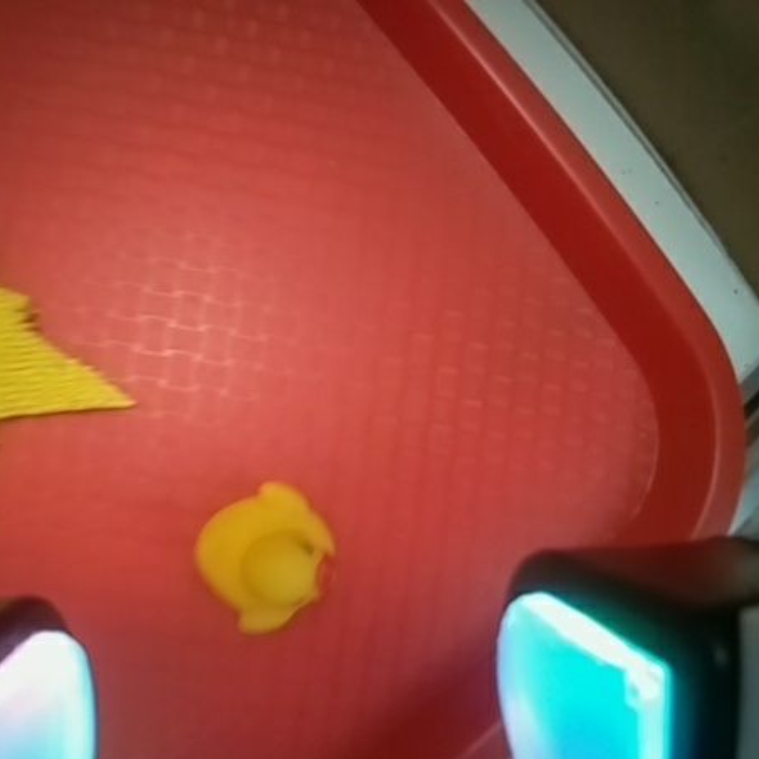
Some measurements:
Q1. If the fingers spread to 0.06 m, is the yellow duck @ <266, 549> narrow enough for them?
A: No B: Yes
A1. B

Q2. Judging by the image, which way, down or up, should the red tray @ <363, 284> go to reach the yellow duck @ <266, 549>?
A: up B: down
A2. B

